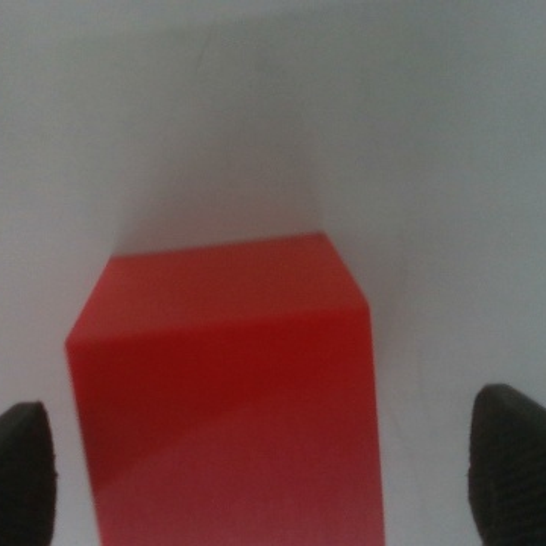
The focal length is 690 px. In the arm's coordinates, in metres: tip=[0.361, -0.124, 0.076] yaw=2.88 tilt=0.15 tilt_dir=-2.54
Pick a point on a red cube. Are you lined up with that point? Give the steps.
Red cube: pixel (222, 385)
Where the gripper would land: (268, 452)
Error right in the picture ≈ -0.008 m
Error up in the picture ≈ 0.014 m
Picture right, in the arm's axes = (cos(yaw), sin(yaw)) = (cos(2.88), sin(2.88)) = (-0.966, 0.259)
Picture up, in the arm's axes = (-sin(yaw), cos(yaw)) = (-0.259, -0.966)
Move = error right × picture right + error up × picture up = -0.008 × (-0.966, 0.259) + 0.014 × (-0.259, -0.966) = (0.004, -0.016) m
Goal = tip + move = (0.361, -0.124) + (0.004, -0.016) = (0.365, -0.140) m
Distance to move = √(0.004² + (-0.016)²) = 0.016 m
Lined up (within 0.02 m)? 0.016 < 0.02, so yes
